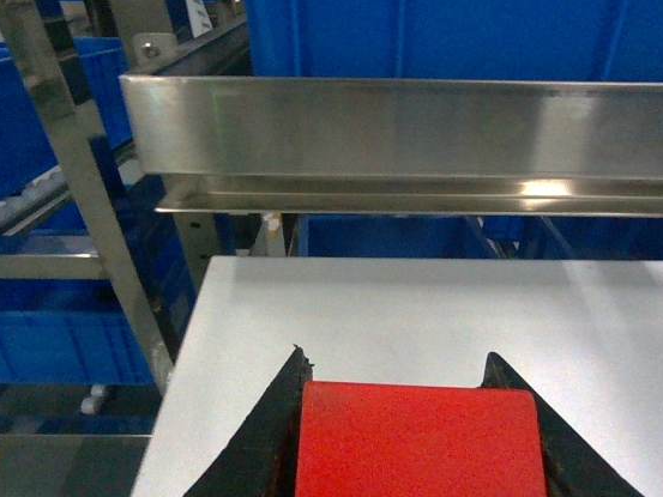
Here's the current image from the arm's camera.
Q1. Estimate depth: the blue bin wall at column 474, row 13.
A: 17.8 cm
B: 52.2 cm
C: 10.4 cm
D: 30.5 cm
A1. D

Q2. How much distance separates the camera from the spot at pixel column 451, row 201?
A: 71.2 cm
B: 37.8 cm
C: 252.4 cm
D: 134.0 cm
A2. B

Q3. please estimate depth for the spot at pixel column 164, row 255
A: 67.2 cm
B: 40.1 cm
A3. A

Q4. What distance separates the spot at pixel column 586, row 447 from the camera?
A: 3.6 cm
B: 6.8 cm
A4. B

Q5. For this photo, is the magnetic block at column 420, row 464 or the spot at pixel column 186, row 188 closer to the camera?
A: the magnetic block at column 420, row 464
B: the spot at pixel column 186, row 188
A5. A

